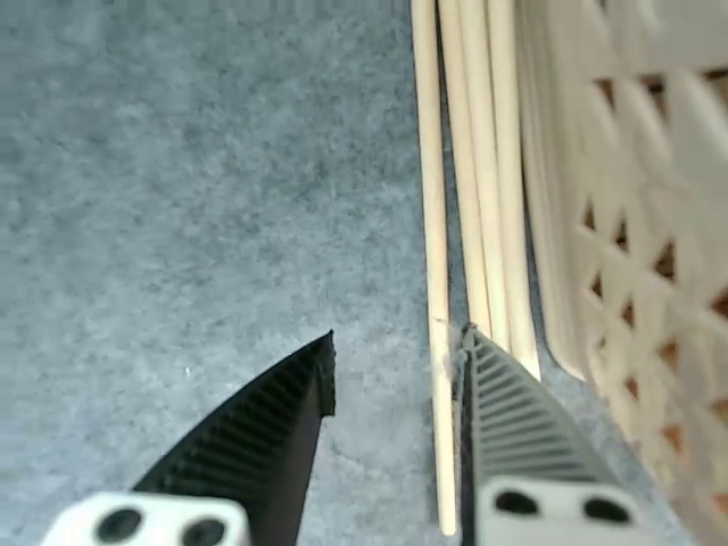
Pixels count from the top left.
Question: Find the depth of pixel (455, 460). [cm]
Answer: roughly 15.9cm

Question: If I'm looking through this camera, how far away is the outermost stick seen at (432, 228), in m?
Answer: roughly 0.137m

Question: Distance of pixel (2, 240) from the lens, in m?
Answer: roughly 0.150m

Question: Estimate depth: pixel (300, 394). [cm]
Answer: roughly 11.1cm

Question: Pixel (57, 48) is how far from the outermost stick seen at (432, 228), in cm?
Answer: roughly 10.7cm

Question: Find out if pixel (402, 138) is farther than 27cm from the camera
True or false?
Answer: false

